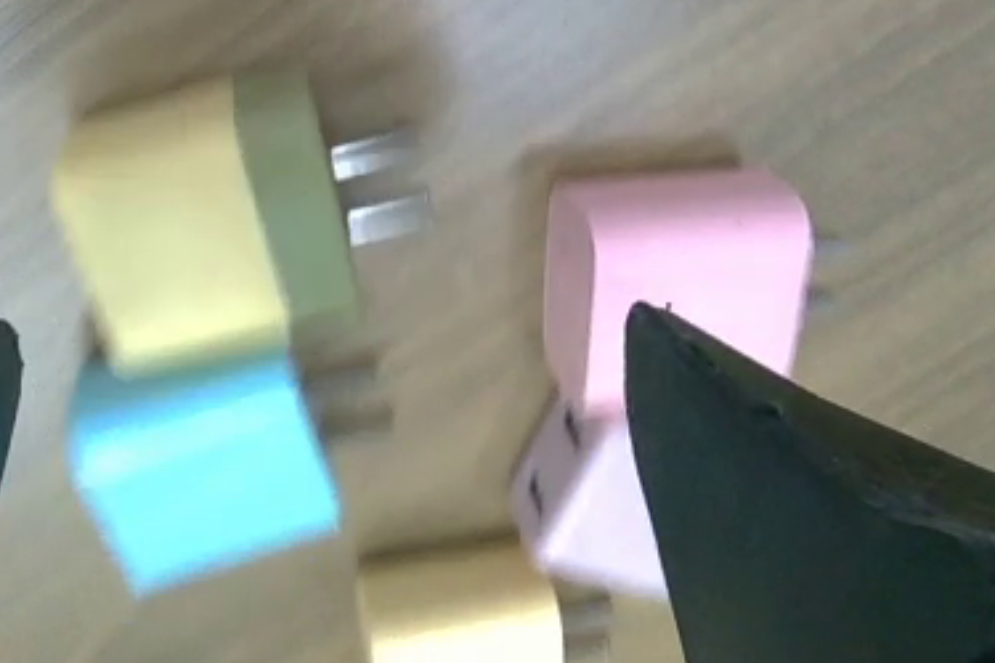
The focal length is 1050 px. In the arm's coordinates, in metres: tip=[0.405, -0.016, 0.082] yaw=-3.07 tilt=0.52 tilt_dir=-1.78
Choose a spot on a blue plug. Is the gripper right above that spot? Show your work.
Blue plug: at (200, 462)
Spot straight below the gripper: (297, 253)
Error right in the picture: about -0.019 m
Error up in the picture: about -0.040 m
Picture right, in the arm's axes = (cos(yaw), sin(yaw)) = (cos(-3.07), sin(-3.07)) = (-0.997, -0.072)
Picture up, in the arm's axes = (-sin(yaw), cos(yaw)) = (0.072, -0.997)
Move = error right * picture right + error up * picture up = -0.019 * (-0.997, -0.072) + (-0.040) * (0.072, -0.997) = (0.016, 0.041) m
New position = tip + move = (0.405, -0.016) + (0.016, 0.041) = (0.421, 0.025) m
Length of the move = sqrt(0.016^2 + 0.041^2) = 0.044 m
Lined up (within 0.02 m)? 0.044 >= 0.02, so no
